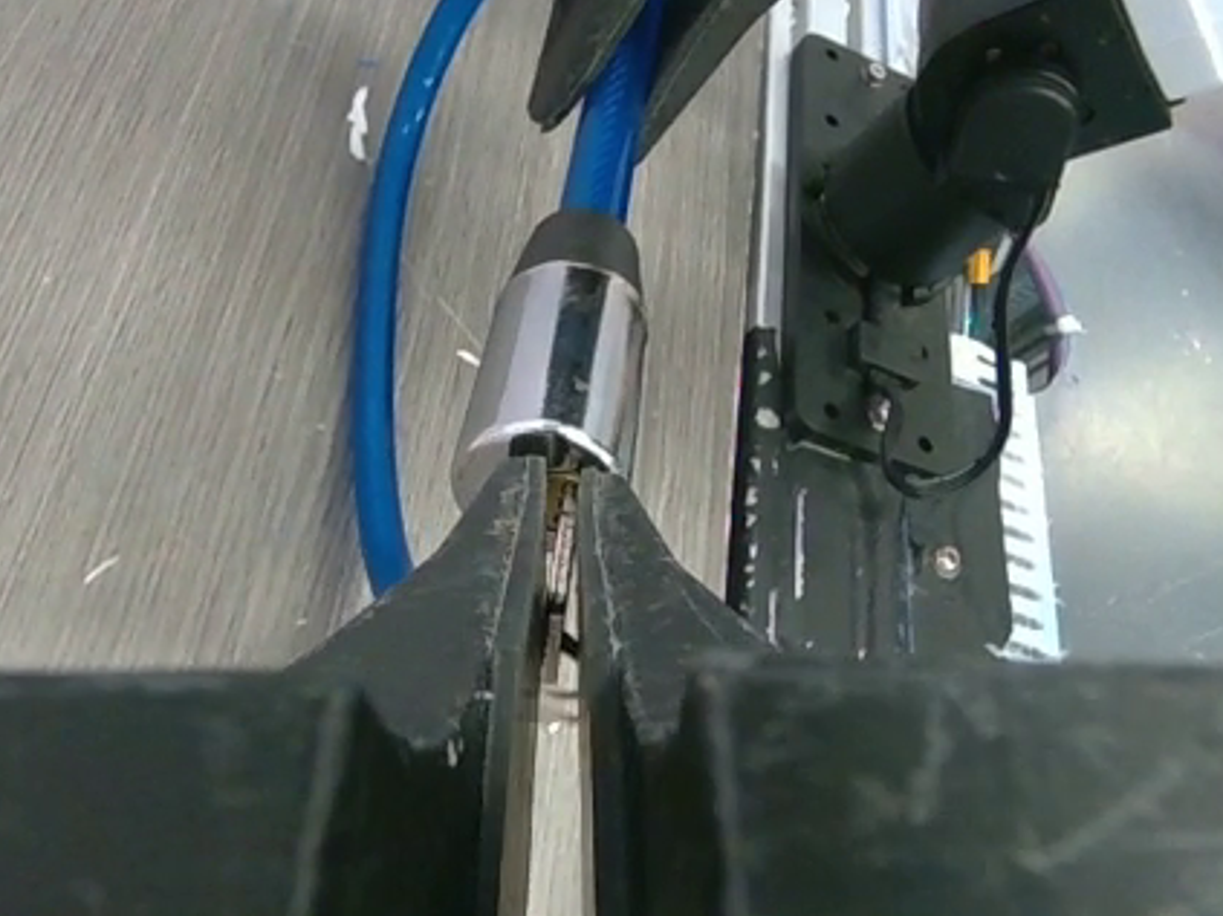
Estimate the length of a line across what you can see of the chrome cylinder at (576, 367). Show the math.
True size ≈ 2.3 cm
Edge pixels: (484, 355), (641, 377)
Apparent size = √((641 - 484)² + (377 - 355)²) = 159 px
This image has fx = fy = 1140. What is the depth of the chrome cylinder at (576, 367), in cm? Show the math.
Distance from the camera = focal length × true size / apparent size = 1140 × 2.3 / 159 = 16.5 cm
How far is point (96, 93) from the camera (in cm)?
34.4
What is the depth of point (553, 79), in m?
0.230
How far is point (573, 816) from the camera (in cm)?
30.3
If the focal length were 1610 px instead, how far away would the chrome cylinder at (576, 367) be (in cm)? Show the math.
Distance from the camera = focal length × true size / apparent size = 1610 × 2.3 / 159 = 23.3 cm
